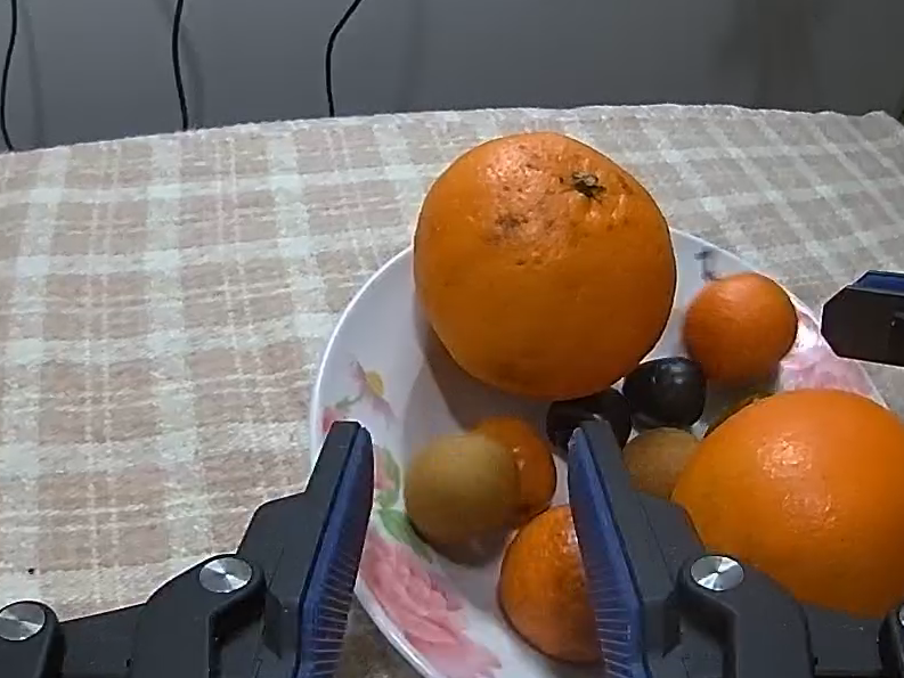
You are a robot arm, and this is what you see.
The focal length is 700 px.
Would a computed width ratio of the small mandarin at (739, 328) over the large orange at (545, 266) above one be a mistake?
yes
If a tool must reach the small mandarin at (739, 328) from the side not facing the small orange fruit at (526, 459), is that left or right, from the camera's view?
right
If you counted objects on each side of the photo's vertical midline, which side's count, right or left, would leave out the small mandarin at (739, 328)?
left
